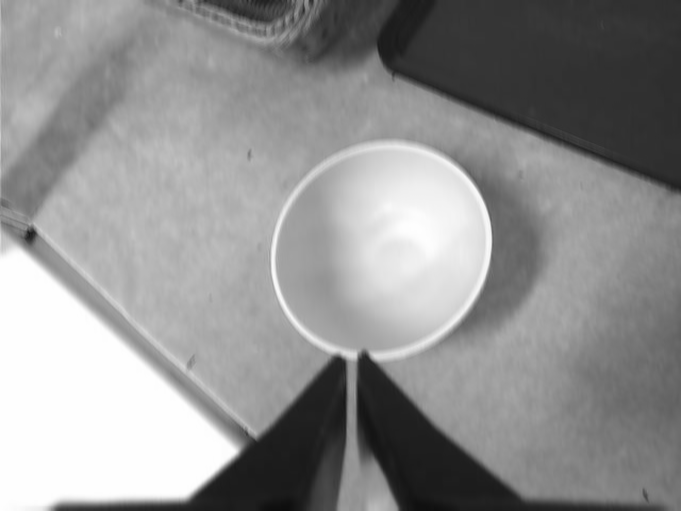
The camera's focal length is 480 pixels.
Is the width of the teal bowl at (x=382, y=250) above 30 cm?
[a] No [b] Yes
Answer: a
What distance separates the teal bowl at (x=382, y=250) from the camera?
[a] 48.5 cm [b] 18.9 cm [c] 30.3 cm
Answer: c
